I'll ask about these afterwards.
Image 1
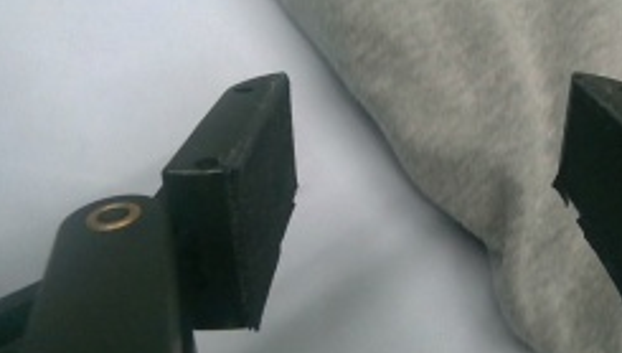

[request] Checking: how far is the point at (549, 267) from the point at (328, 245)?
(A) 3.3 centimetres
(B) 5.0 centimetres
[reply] (B) 5.0 centimetres
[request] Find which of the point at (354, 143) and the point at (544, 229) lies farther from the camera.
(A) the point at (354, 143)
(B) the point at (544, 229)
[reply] (A) the point at (354, 143)
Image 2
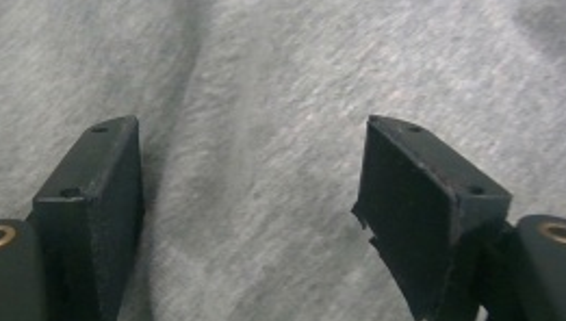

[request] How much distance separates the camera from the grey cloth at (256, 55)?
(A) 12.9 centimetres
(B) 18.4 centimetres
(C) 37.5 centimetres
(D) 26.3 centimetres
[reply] (A) 12.9 centimetres
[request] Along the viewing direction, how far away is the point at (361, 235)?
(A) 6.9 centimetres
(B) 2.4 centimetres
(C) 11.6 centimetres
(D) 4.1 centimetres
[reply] (C) 11.6 centimetres
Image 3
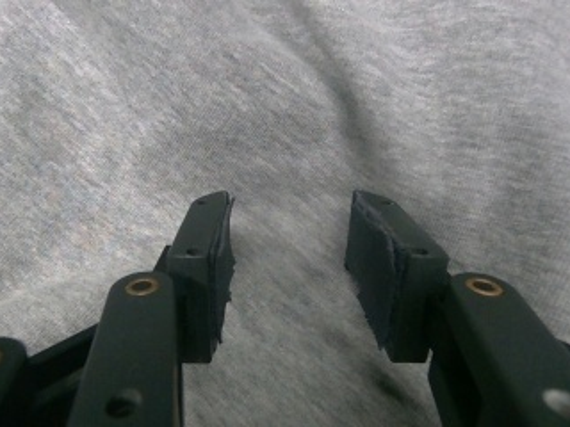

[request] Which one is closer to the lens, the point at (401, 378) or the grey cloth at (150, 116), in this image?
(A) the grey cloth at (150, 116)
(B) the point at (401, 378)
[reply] (B) the point at (401, 378)
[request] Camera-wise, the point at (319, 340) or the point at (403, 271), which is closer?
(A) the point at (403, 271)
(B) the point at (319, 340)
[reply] (A) the point at (403, 271)
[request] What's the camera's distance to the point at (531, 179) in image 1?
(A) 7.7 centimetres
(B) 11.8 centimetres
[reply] (B) 11.8 centimetres
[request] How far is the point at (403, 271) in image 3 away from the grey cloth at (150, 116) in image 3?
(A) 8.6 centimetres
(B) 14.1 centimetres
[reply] (A) 8.6 centimetres
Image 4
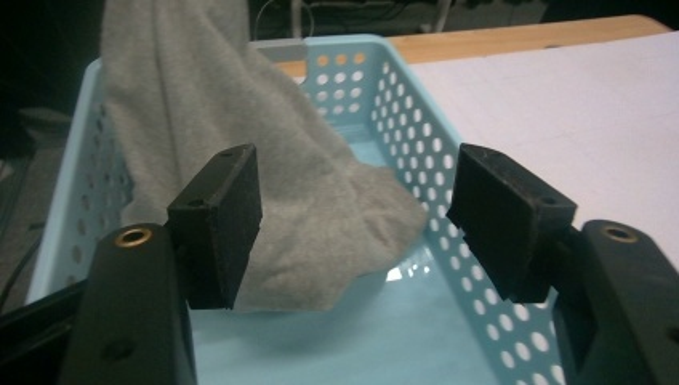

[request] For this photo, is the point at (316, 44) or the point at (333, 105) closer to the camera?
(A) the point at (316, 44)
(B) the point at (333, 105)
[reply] (A) the point at (316, 44)
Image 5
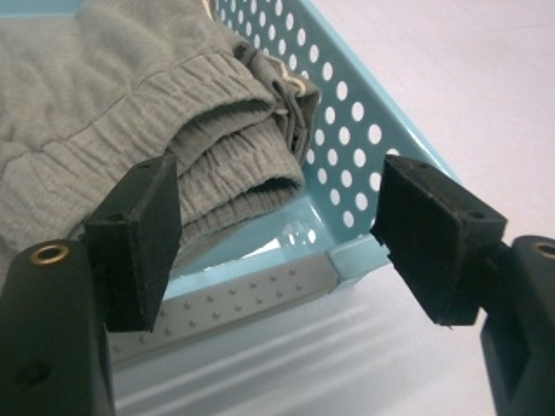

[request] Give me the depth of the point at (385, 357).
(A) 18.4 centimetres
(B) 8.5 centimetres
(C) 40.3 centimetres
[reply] (A) 18.4 centimetres
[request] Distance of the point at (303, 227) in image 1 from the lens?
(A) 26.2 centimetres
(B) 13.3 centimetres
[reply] (B) 13.3 centimetres
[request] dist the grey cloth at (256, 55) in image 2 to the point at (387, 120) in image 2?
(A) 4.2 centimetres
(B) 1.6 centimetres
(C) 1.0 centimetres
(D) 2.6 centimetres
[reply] (A) 4.2 centimetres
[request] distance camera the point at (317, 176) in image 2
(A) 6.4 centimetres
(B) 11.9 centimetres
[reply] (B) 11.9 centimetres
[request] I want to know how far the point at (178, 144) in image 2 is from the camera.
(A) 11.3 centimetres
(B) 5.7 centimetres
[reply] (A) 11.3 centimetres
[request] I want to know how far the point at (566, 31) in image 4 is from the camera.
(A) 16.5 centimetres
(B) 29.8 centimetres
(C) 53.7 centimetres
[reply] (C) 53.7 centimetres
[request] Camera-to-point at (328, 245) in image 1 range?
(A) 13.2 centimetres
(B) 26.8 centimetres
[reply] (A) 13.2 centimetres
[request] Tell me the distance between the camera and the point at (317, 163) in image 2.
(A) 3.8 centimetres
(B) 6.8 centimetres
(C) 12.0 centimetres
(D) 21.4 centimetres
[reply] (C) 12.0 centimetres
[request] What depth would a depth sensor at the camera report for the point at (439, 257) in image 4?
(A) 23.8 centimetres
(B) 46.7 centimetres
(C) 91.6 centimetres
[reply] (A) 23.8 centimetres
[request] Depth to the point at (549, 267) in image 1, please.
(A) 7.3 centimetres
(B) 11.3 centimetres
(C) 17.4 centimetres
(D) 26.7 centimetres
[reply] (B) 11.3 centimetres
